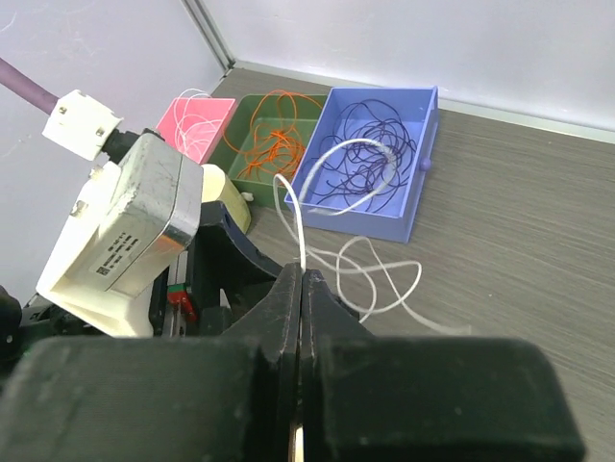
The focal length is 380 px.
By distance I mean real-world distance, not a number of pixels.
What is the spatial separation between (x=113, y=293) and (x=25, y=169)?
27.34 inches

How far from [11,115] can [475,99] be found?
764mm

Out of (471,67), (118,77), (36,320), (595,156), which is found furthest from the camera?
(118,77)

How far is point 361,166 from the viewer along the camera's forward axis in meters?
0.60

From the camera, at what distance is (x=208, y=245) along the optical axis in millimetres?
189

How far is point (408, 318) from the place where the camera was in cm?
46.6

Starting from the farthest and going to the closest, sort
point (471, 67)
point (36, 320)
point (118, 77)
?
point (118, 77), point (471, 67), point (36, 320)

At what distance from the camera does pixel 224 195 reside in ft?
1.72

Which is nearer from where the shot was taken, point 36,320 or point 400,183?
point 36,320

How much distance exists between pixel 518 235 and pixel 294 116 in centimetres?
42.8

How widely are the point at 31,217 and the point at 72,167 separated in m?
0.12

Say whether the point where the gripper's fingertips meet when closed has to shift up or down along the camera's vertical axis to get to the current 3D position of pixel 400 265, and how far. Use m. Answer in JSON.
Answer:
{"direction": "down", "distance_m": 0.028}

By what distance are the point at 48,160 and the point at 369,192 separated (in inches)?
23.08

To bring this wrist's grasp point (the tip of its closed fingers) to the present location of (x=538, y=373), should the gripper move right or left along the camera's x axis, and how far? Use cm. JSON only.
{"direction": "right", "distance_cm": 2.3}

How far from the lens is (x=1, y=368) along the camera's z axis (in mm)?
148

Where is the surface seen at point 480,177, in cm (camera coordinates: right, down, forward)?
(24.3, -7.5, 52.8)

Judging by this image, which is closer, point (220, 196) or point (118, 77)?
point (220, 196)

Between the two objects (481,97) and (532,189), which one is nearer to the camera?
(532,189)

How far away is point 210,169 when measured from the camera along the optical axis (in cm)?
54.4

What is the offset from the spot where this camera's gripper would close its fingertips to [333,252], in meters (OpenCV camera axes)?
(0.039, 0.014, 0.395)

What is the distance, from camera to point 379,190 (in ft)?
1.85

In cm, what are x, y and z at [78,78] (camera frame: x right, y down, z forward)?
(-42.0, -27.7, 67.7)

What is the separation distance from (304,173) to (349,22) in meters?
0.28

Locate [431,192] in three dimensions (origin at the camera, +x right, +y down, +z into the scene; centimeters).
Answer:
(17.7, -5.4, 54.1)

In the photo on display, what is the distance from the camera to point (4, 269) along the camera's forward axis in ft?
2.26

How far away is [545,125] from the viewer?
54.4 centimetres

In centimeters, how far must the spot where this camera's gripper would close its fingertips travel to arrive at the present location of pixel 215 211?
6.5
